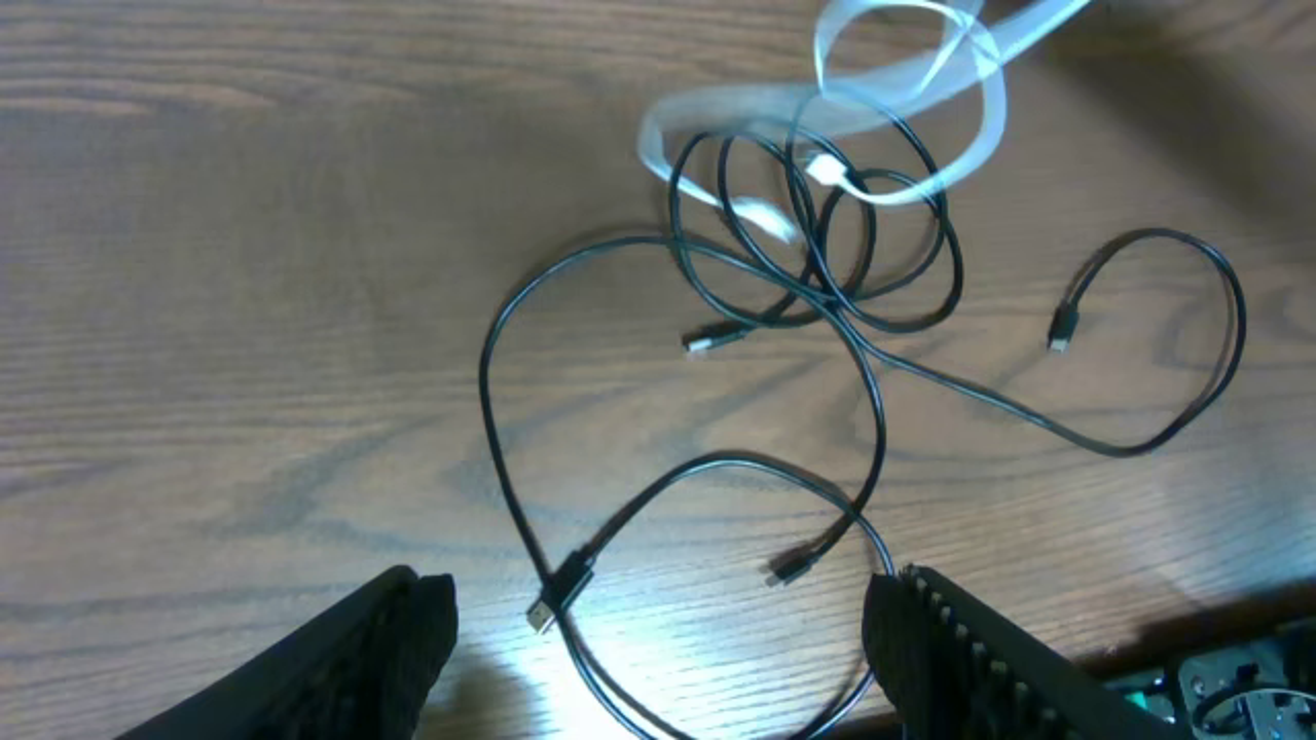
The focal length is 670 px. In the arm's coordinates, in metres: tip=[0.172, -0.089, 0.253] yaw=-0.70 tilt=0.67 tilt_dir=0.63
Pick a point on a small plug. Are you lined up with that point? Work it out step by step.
Small plug: at (568, 582)
Where the gripper would land if it went straight down: (564, 528)
Offset right in the image ~ 0.003 m
Offset up in the image ~ -0.027 m
Image right, in the arm's axes = (cos(yaw), sin(yaw)) = (cos(-0.70), sin(-0.70)) = (0.765, -0.644)
Image up, in the arm's axes = (-sin(yaw), cos(yaw)) = (0.644, 0.765)
Move = offset right * image right + offset up * image up = 0.003 * (0.765, -0.644) + (-0.027) * (0.644, 0.765) = (-0.015, -0.023) m
Target = tip + move = (0.172, -0.089) + (-0.015, -0.023) = (0.157, -0.112) m
Length of the move = sqrt((-0.015)**2 + (-0.023)**2) = 0.027 m
Lined up (within 0.02 m)? 0.027 >= 0.02, so no
